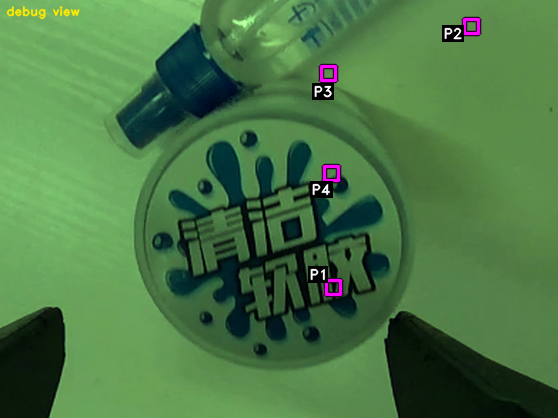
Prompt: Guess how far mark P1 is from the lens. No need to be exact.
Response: 13 centimetres.

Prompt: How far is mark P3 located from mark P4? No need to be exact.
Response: 7 centimetres.

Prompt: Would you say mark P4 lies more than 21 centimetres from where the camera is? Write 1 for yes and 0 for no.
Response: 0

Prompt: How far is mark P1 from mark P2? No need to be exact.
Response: 10 centimetres.

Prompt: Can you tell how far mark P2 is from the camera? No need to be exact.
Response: 17 centimetres.

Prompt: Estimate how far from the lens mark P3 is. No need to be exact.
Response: 18 centimetres.

